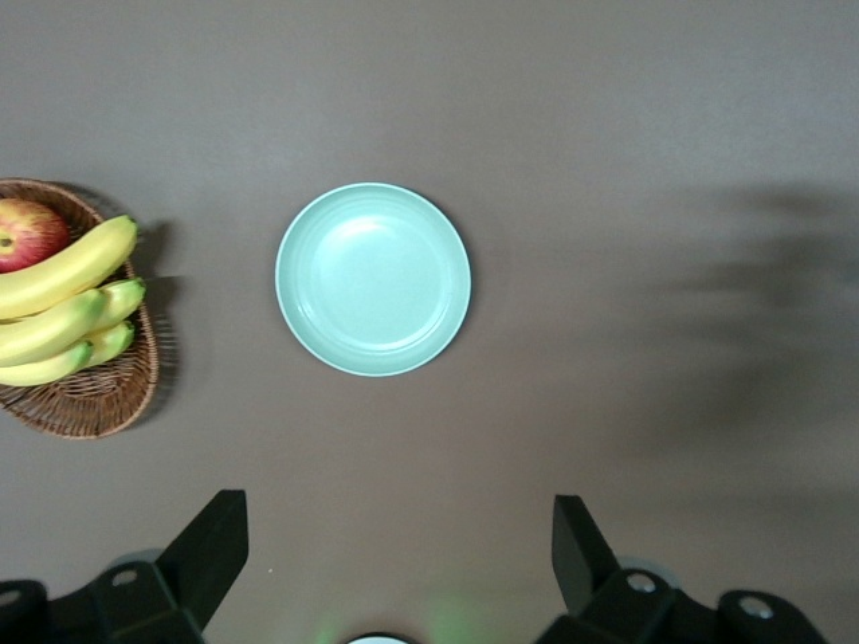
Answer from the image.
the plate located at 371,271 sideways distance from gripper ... left: 2.2 inches
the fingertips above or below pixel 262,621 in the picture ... above
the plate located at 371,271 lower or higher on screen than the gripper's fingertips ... higher
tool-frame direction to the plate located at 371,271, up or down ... up
